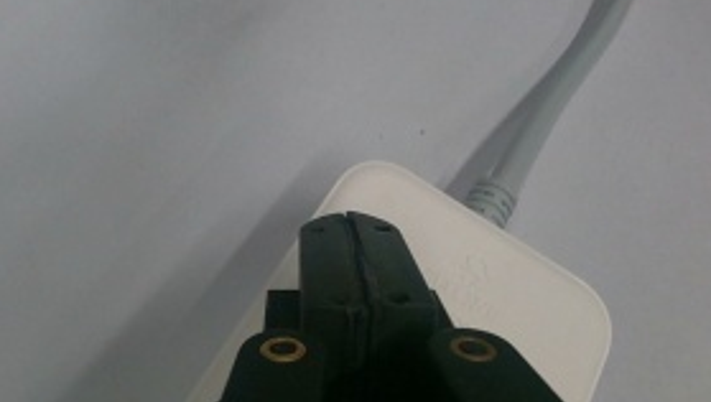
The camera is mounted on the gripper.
### Which has the larger depth value, pixel (707, 80) or pixel (103, 57)?
Pixel (707, 80).

### What's the depth of pixel (82, 49) in this frame?
15.8 cm.

### farther from camera: pixel (554, 192) or pixel (352, 347)?
Pixel (554, 192).

### Work out how far pixel (531, 143) is from the camera's viewpoint.
18.0 cm.

### need distance pixel (531, 143) to pixel (707, 80)
7.7 cm.

